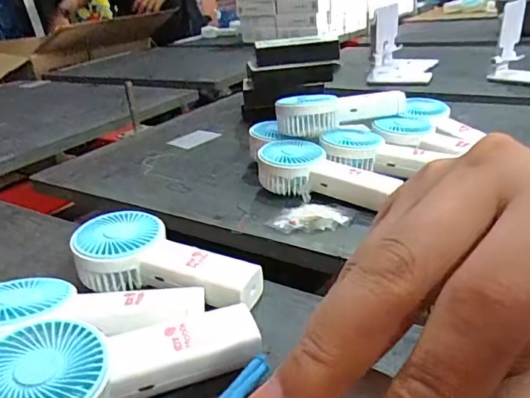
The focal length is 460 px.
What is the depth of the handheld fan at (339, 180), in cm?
42.6
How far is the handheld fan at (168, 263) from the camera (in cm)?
32.2
